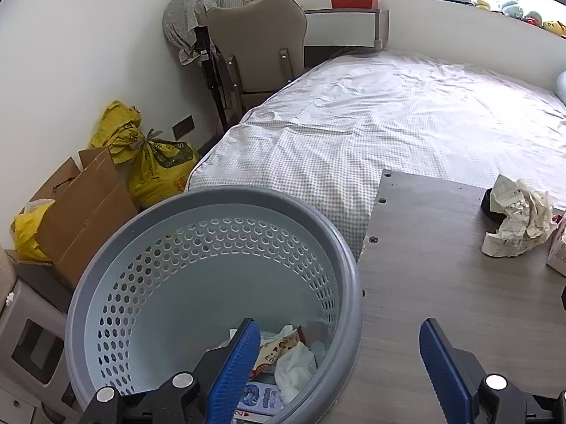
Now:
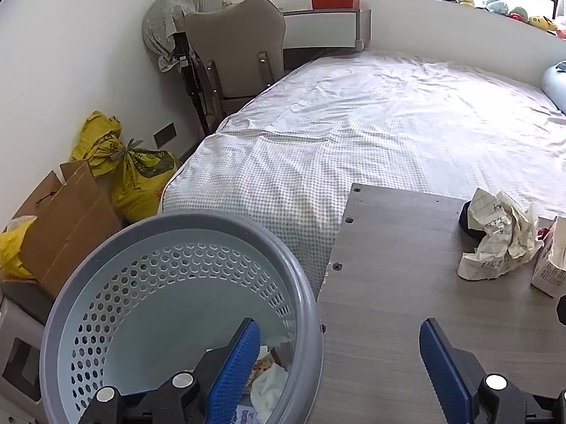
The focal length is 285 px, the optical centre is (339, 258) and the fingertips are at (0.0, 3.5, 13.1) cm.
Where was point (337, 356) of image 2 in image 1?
[376, 318]
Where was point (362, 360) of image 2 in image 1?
[399, 322]
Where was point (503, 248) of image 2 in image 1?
[522, 228]
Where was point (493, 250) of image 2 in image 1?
[513, 229]
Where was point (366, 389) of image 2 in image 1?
[403, 347]
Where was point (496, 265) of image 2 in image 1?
[516, 244]
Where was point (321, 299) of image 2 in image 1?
[360, 266]
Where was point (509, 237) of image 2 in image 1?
[527, 219]
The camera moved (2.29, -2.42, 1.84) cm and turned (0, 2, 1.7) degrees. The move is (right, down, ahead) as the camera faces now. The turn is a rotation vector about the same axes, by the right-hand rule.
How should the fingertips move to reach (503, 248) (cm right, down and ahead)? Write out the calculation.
Match in image 1: (522, 228)
Lens distortion: too large to triangulate
Depth ≈ 21.2 cm
Right of the camera ≈ 13.9 cm
Down from the camera ≈ -0.8 cm
From the fingertips = (right, down, depth) - fingertips = (13.9, -0.8, 21.2) - (0.0, 3.5, 13.1) = (13.9, -4.3, 8.1) cm
Between the fingers? no
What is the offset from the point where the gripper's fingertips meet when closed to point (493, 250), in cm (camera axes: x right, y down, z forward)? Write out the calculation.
Match in image 1: (513, 229)
Lens distortion: too large to triangulate
Depth ≈ 21.0 cm
Right of the camera ≈ 12.7 cm
Down from the camera ≈ -0.7 cm
From the fingertips = (right, down, depth) - fingertips = (12.7, -0.7, 21.0) - (0.0, 3.5, 13.1) = (12.7, -4.2, 7.9) cm
Between the fingers? no
